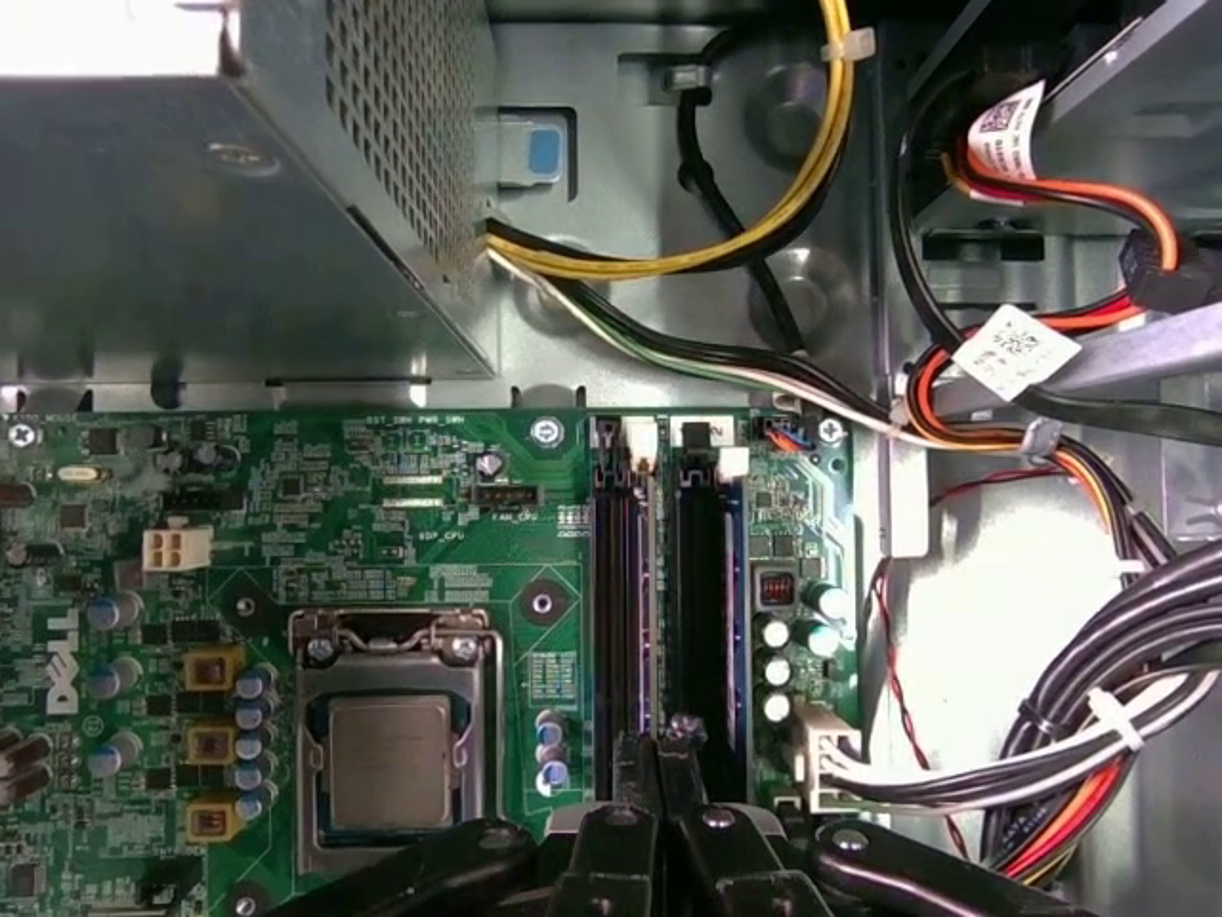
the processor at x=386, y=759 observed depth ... 18.5 centimeters
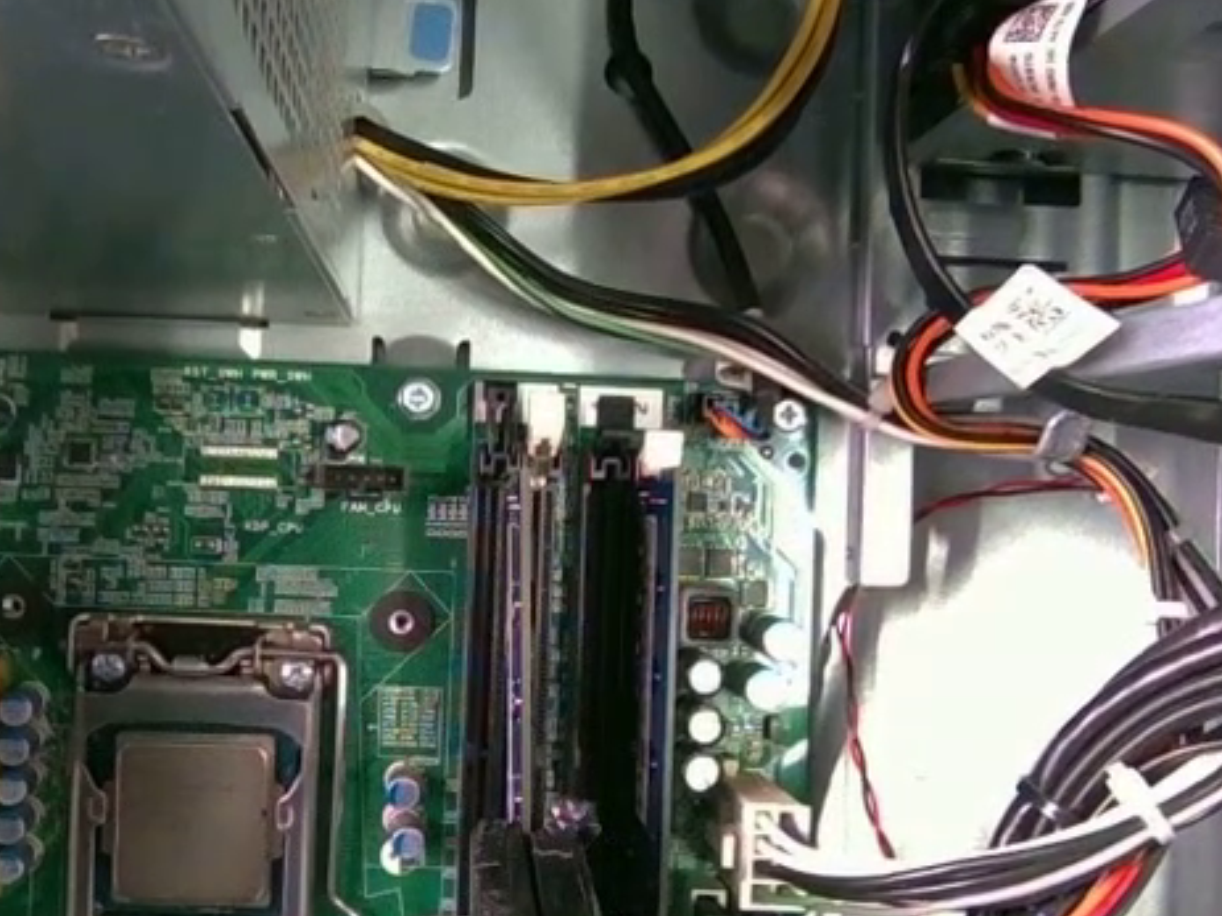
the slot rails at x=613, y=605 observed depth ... 19.3 centimeters
